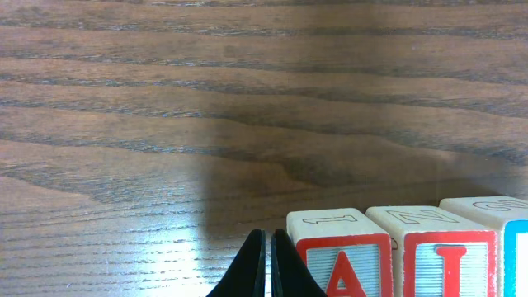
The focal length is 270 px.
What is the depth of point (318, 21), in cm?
10.8
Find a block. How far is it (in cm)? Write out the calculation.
Pixel: (444, 246)
Opposite edges: (392, 251), (496, 251)
Span in pixels = 496 - 392 = 104 px
Actual span ≈ 3.1 cm
Depth = focal length * actual span / span in pixels = 270 * 3.1 / 104 = 8.0 cm
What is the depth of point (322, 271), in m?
0.08
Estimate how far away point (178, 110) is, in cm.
10.8
